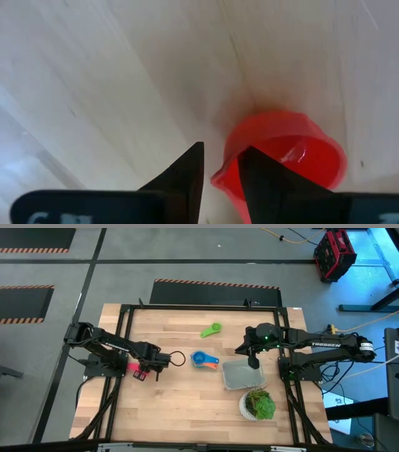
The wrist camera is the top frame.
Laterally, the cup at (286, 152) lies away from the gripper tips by 38 millimetres right.
